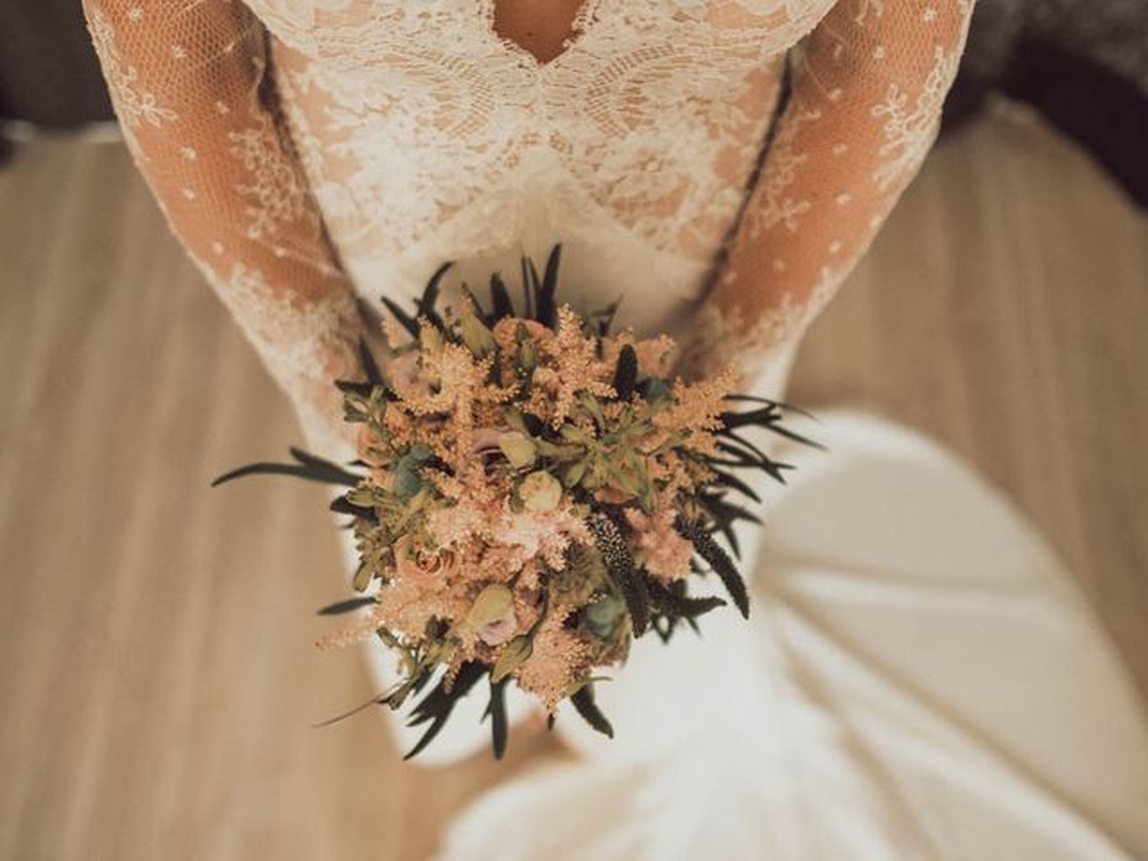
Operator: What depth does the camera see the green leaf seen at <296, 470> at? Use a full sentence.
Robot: From the viewpoint of this photo, the green leaf seen at <296, 470> is 93.7 cm away.
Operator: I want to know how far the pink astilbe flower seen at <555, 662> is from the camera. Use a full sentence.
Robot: In this image, the depth of the pink astilbe flower seen at <555, 662> is roughly 82.9 cm.
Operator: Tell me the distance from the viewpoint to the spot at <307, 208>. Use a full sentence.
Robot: From the lens, the spot at <307, 208> is about 95.5 cm away.
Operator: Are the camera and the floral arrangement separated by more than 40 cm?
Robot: Yep
